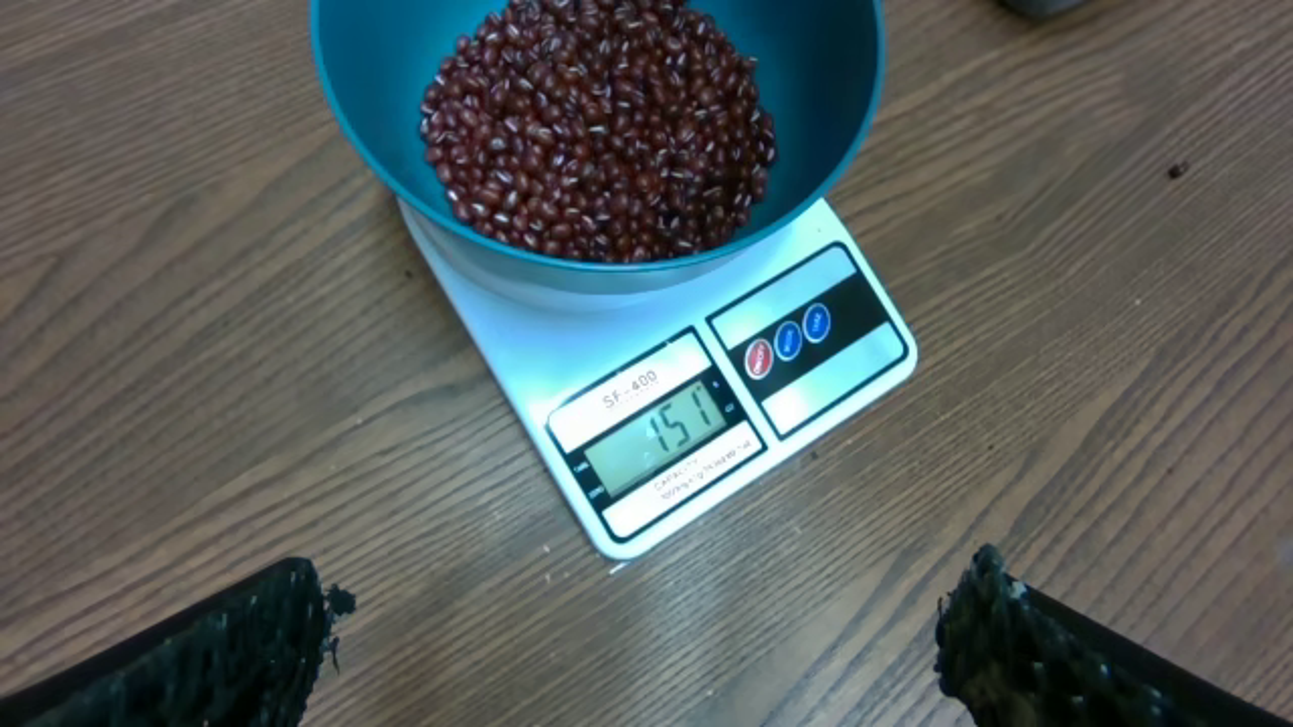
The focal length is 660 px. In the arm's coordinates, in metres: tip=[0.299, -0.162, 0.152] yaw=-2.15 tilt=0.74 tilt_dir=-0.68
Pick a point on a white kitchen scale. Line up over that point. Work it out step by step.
White kitchen scale: at (675, 384)
Spot straight below the gripper: (607, 572)
Error right in the picture ~ 0.023 m
Error up in the picture ~ 0.069 m
Picture right, in the arm's axes = (cos(yaw), sin(yaw)) = (cos(-2.15), sin(-2.15)) = (-0.547, -0.837)
Picture up, in the arm's axes = (-sin(yaw), cos(yaw)) = (0.837, -0.547)
Move = error right * picture right + error up * picture up = 0.023 * (-0.547, -0.837) + 0.069 * (0.837, -0.547) = (0.045, -0.057) m
Target = tip + move = (0.299, -0.162) + (0.045, -0.057) = (0.344, -0.219) m
Distance to move = sqrt(0.045**2 + (-0.057)**2) = 0.073 m
Lined up to begin with (within 0.02 m)? 0.073 >= 0.02, so no
